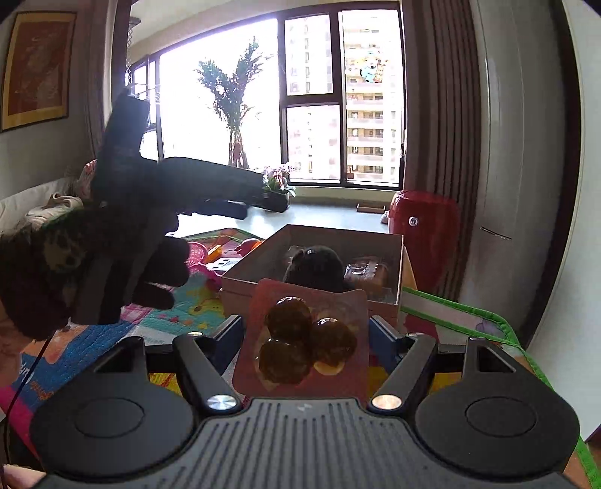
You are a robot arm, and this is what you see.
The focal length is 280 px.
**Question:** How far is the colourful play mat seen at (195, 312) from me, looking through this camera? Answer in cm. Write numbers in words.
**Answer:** Thirty-six centimetres

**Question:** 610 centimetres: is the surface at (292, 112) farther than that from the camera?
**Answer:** No

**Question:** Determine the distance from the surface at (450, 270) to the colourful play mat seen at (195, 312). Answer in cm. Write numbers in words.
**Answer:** One hundred eight centimetres

